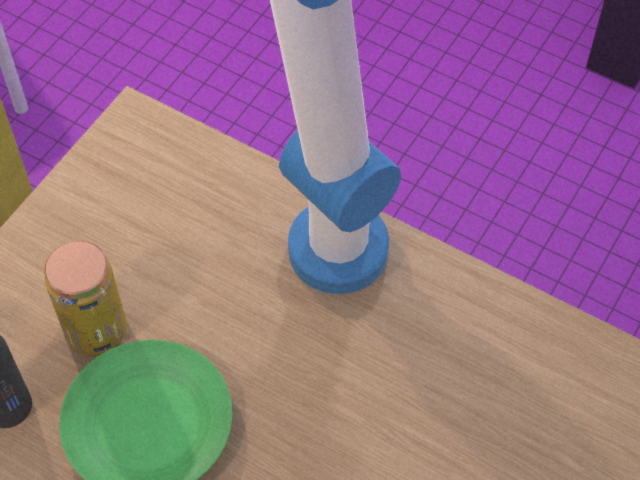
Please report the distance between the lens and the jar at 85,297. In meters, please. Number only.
1.43

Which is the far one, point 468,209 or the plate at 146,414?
point 468,209

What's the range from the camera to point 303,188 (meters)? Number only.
1.45

